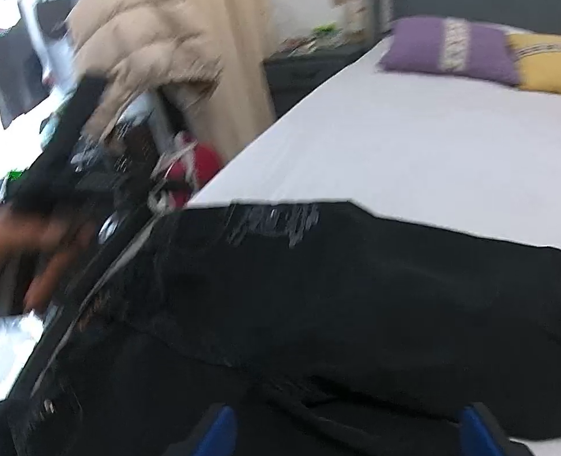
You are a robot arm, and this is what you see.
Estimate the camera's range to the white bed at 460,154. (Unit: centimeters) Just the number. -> 48.8
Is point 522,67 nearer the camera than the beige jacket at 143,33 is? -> Yes.
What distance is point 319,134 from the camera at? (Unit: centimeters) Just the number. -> 61.6
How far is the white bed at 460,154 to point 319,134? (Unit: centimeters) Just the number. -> 24.4
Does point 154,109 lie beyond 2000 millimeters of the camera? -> No.
